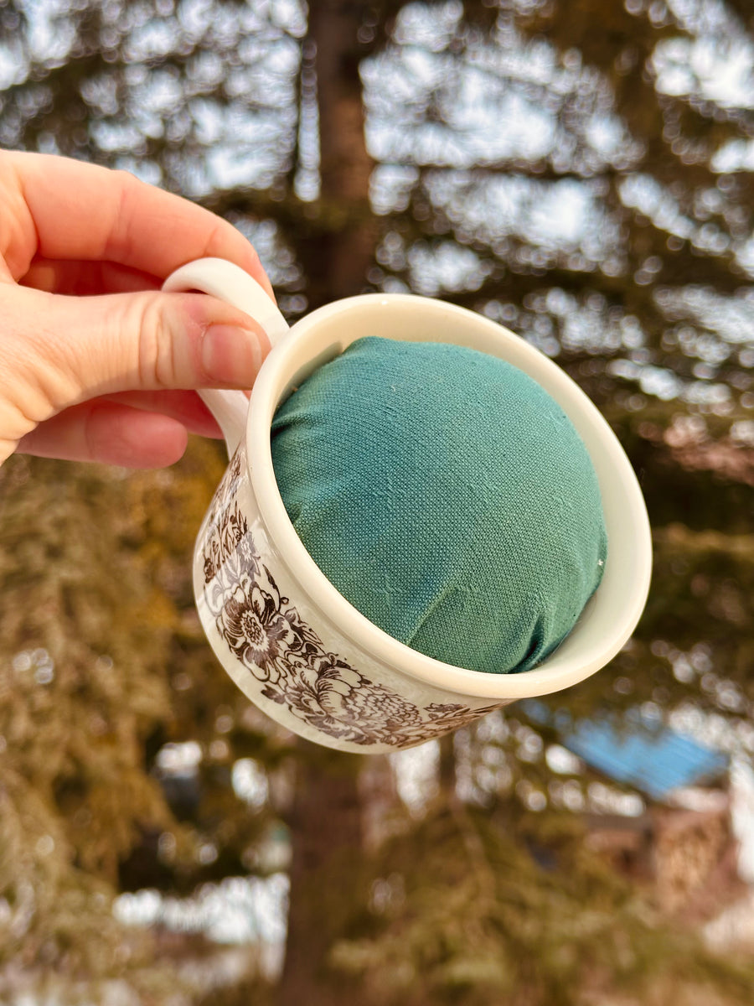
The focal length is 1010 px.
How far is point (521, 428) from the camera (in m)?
0.18
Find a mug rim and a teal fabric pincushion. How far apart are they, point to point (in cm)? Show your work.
Mug rim: at (358, 623), depth ≈ 16.3 cm
Teal fabric pincushion: at (443, 500), depth ≈ 17.1 cm
Gap in the image plane ≈ 2.4 cm
Depth gap = 17.1 - 16.3 = 0.8 cm
Straight-line distance = √(gap in the image plane² + depth gap²) = √(2.4² + 0.8²) = 2.5 cm
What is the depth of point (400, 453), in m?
0.17
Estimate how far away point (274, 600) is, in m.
0.17
